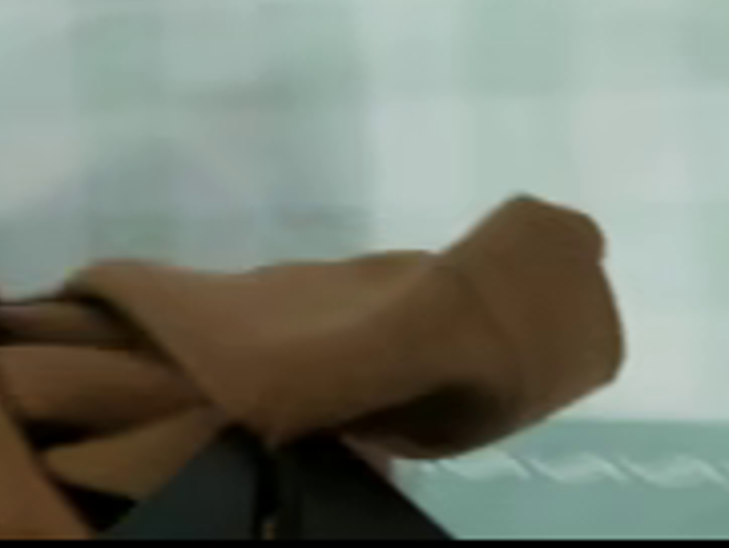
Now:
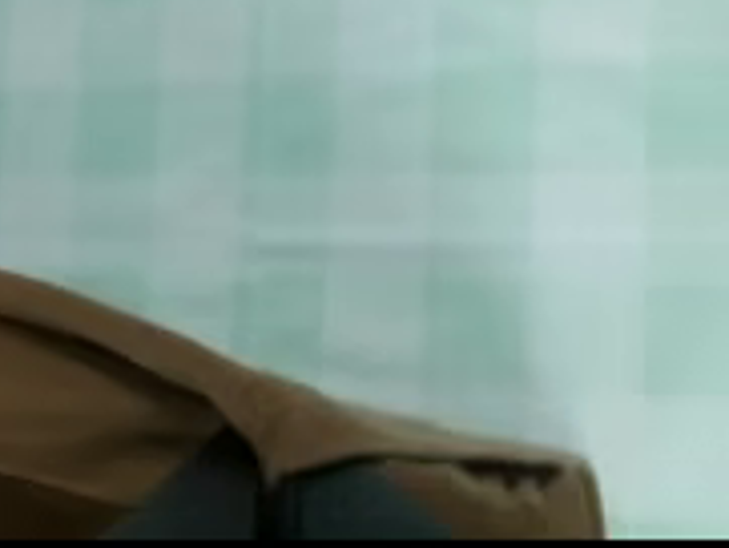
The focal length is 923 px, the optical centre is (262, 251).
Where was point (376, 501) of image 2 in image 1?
on the gripper
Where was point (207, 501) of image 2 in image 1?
on the gripper
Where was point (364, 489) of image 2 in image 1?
on the gripper
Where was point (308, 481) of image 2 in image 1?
on the gripper
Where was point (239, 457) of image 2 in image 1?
on the gripper
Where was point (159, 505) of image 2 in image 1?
on the gripper
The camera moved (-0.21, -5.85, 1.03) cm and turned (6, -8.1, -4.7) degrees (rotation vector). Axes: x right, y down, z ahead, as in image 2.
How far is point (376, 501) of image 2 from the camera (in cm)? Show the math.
Same point in image 1: it moves with the camera, so can't triangulate
Depth by eye ≈ 14.2 cm
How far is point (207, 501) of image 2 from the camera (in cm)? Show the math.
Same point in image 1: it moves with the camera, so can't triangulate
Depth by eye ≈ 14.2 cm
